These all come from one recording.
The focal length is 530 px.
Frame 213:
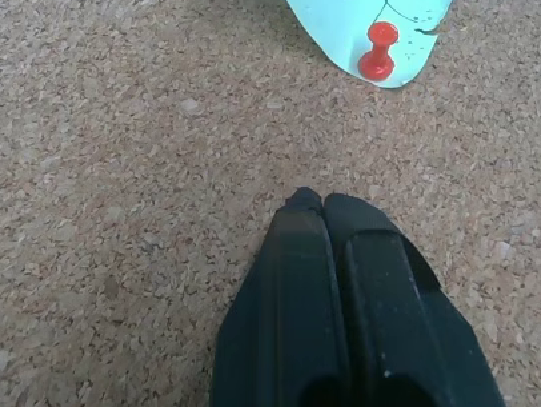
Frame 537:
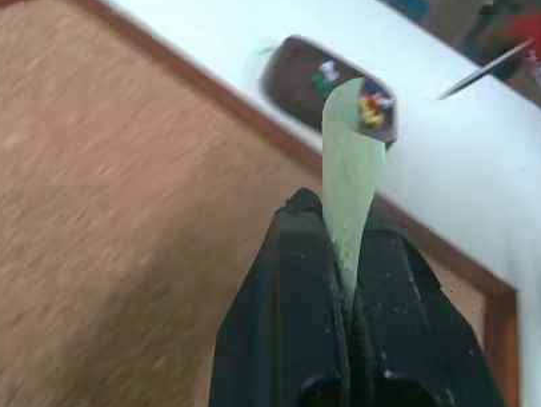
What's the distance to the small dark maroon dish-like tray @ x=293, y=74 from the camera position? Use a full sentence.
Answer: The small dark maroon dish-like tray @ x=293, y=74 has a depth from the camera of 33.2 cm.
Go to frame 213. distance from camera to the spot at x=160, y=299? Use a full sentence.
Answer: The distance between the lens and the spot at x=160, y=299 is 9.8 cm.
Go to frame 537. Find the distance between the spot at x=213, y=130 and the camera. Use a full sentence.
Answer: From where the picture was taken, the spot at x=213, y=130 is about 24.6 cm away.
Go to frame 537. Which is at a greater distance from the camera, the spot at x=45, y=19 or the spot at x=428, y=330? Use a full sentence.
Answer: When the spot at x=45, y=19 and the spot at x=428, y=330 are compared by camera distance, the farther is the spot at x=45, y=19.
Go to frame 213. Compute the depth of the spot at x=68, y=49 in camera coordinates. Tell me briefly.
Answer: The spot at x=68, y=49 sits 12.2 cm from the camera.
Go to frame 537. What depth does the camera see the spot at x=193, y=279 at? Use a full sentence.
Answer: From the lens, the spot at x=193, y=279 is about 18.3 cm away.
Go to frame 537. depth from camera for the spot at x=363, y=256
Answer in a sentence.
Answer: The camera's distance to the spot at x=363, y=256 comes out to 7.2 cm.
